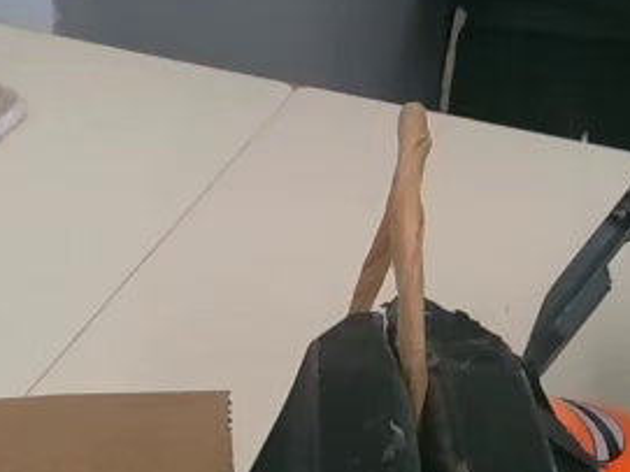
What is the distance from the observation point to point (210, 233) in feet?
1.751

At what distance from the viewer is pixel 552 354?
0.325 meters

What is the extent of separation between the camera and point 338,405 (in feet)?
0.232

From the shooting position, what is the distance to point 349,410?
70 mm

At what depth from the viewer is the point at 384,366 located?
2.93 inches

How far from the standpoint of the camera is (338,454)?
6.6 centimetres

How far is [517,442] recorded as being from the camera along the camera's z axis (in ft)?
0.218

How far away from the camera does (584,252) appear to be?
0.317 m

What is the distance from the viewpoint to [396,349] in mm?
78
